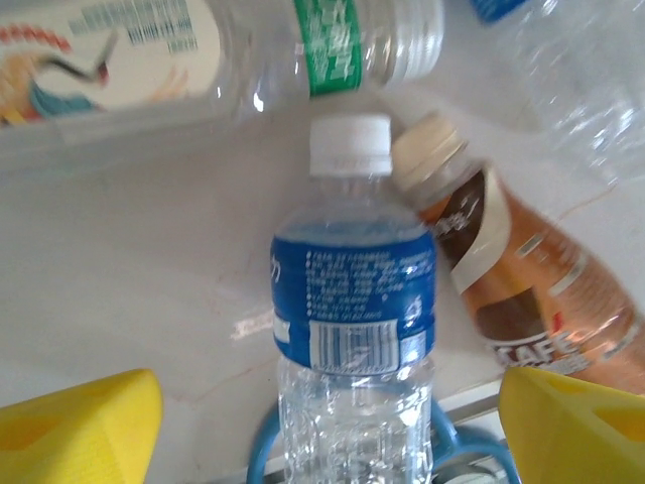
If the photo were a map with north at the top, would the white label at (79, 55) be north of the Pocari Sweat bottle at (353, 256)?
yes
With the camera turned upside down around its lens axis, which side of the Pocari Sweat bottle at (353, 256) would the white label at (79, 55) be on, left or right?
right
